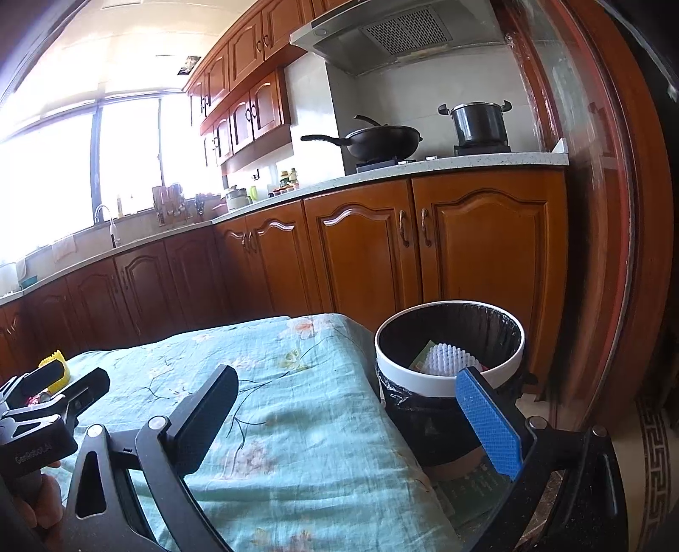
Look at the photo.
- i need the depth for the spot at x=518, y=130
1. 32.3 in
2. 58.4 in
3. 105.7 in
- 1.
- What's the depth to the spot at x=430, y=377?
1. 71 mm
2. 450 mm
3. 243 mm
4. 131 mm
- 3.
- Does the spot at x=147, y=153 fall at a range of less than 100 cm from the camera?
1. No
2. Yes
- 1.
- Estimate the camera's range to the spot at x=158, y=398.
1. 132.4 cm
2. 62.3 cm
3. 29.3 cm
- 3.
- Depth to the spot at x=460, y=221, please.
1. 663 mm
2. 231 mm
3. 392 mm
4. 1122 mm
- 1.
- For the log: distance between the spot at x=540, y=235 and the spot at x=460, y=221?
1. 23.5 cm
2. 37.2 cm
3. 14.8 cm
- 1.
